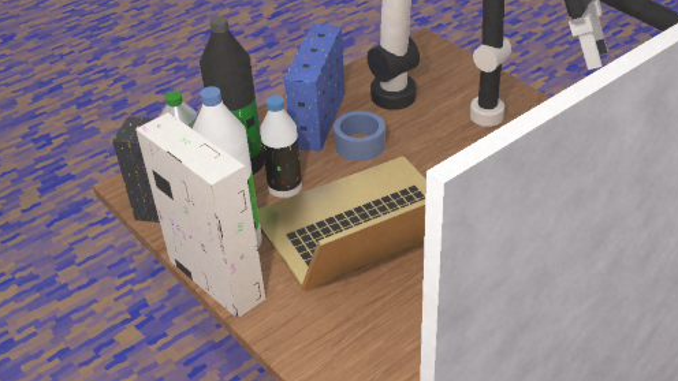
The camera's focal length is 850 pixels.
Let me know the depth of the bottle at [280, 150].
5.0 feet.
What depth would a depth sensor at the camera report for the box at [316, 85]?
5.2 feet.
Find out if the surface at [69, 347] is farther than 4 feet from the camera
Yes.
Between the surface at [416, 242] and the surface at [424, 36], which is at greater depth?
The surface at [424, 36].
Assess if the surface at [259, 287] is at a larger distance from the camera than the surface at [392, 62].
No.
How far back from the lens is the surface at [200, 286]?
4.7 feet.
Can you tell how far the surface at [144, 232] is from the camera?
5.0 feet.
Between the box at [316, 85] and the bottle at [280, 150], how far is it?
0.5 feet.
